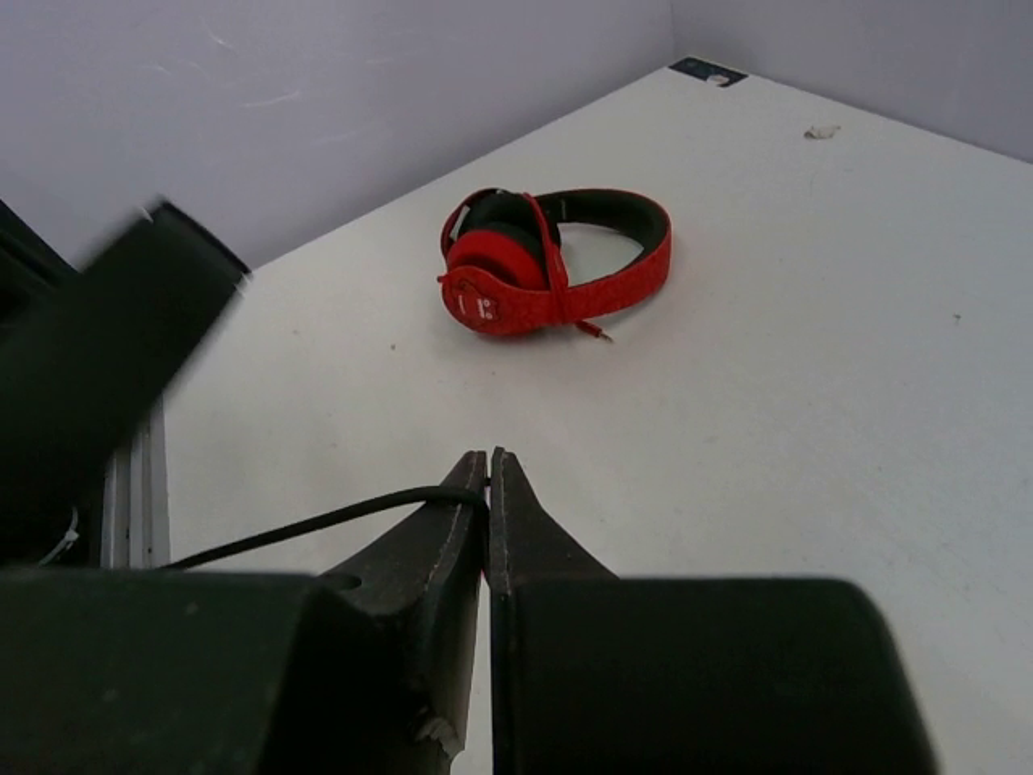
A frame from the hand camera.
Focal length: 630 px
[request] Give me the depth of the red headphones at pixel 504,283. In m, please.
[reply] 0.445 m from the camera.
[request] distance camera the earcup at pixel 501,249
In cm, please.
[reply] Roughly 44.9 cm.
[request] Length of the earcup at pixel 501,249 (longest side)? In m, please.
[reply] Around 0.067 m, longest side.
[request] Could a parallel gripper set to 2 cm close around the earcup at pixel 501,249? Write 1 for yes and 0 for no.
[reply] 0
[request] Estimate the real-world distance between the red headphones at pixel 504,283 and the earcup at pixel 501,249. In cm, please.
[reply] Around 2.5 cm.
